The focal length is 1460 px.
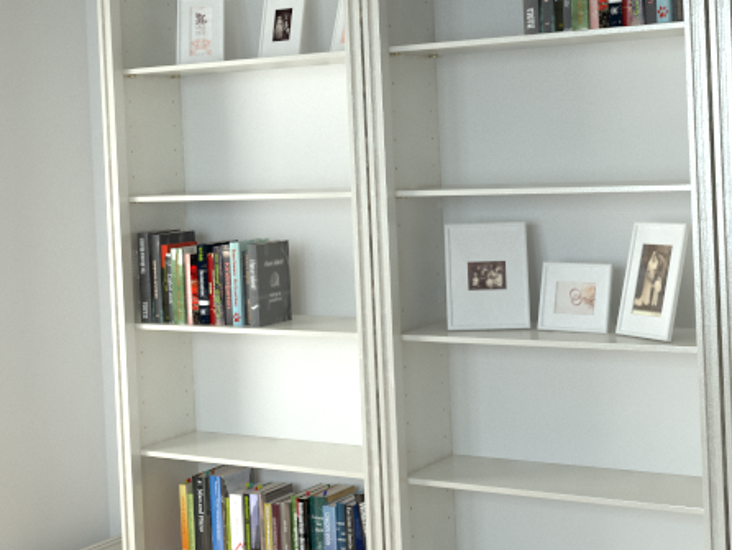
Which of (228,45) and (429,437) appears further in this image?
(228,45)

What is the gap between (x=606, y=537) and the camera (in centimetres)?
428

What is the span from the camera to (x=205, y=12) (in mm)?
4618

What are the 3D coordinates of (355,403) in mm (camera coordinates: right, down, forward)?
(-37, 403, 4658)

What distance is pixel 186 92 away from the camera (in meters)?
4.87

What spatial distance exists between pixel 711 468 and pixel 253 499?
1521 millimetres

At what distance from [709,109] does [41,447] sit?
2.52 metres

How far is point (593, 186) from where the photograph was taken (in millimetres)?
3846

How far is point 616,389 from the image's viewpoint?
4215mm

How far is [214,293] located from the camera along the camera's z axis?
4.54 m

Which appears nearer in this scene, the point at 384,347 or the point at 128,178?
the point at 384,347

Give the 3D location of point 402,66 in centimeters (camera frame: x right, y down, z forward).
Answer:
(11, -61, 421)

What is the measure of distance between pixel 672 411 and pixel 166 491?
5.58 ft

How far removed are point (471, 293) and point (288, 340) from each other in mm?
803

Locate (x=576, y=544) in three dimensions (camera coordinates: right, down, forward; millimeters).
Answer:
(604, 772, 4328)

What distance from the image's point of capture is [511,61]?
4.27 metres

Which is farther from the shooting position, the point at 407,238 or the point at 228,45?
the point at 228,45

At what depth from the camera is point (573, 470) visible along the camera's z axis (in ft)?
13.9

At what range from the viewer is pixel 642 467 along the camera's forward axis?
4202 millimetres

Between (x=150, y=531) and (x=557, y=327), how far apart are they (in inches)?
61.5

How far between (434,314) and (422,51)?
0.79 meters
